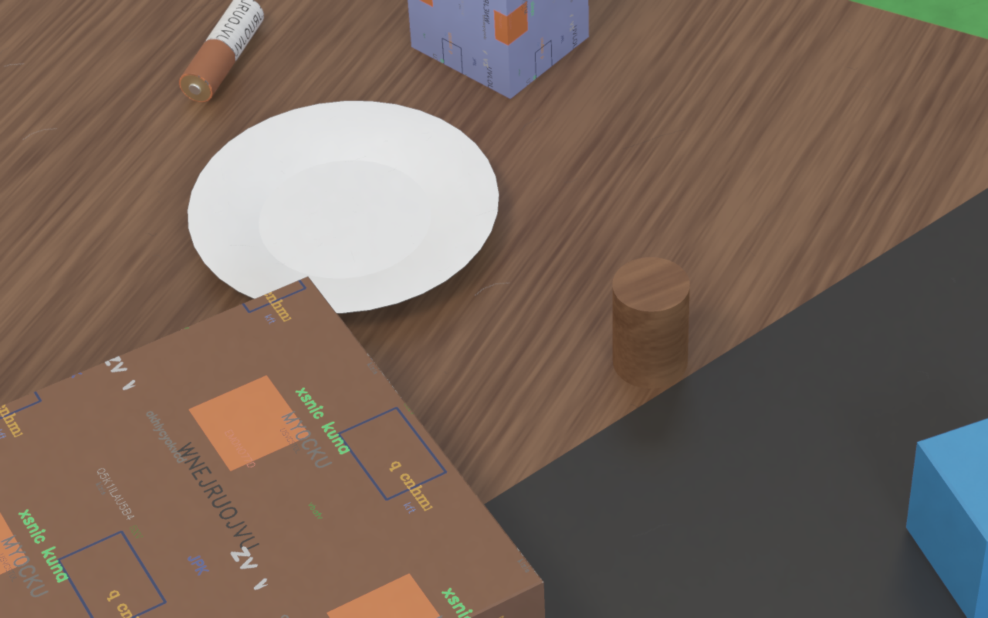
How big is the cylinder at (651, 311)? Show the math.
Actual size ≈ 5.8 cm
Edges: (651, 257), (651, 388)
Apparent size = 388 − 257 = 131 px
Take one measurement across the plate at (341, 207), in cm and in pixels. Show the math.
Actual size ≈ 14.6 cm
Edges: (188, 207), (497, 207)
Apparent size = 497 − 188 = 309 px
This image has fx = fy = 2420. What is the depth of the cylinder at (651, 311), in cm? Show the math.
Depth = focal length × actual size ÷ apparent size = 2420 × 5.8 ÷ 131 = 107.1 cm
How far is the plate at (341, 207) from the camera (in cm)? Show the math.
Depth = focal length × actual size ÷ apparent size = 2420 × 14.6 ÷ 309 = 114.3 cm
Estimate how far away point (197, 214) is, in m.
1.14
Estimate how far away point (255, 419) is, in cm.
99.4
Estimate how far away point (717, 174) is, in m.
1.17
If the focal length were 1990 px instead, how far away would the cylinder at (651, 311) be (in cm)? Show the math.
Depth = focal length × actual size ÷ apparent size = 1990 × 5.8 ÷ 131 = 88.1 cm
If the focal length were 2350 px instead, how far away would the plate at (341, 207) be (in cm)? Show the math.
Depth = focal length × actual size ÷ apparent size = 2350 × 14.6 ÷ 309 = 111.0 cm
